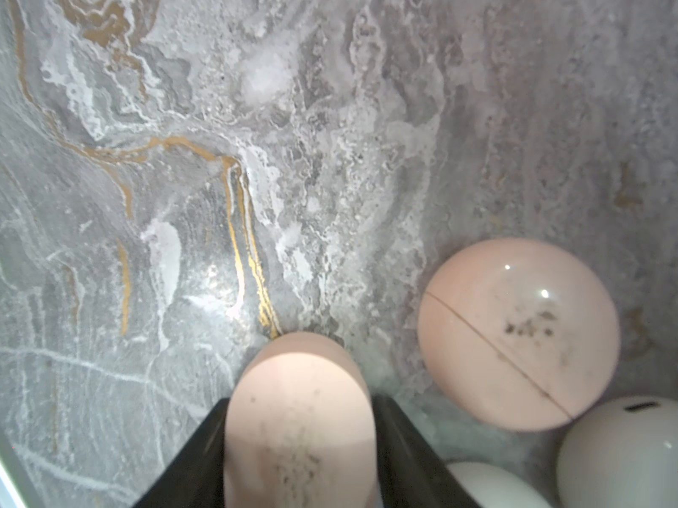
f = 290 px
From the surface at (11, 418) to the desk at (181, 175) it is 4 in.
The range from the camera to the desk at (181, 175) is 4 in.
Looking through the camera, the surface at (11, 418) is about 4 in away.
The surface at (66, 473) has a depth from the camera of 4 in.
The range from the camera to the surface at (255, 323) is 4 in.
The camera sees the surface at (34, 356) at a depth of 4 in.
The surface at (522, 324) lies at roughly 3 in from the camera.
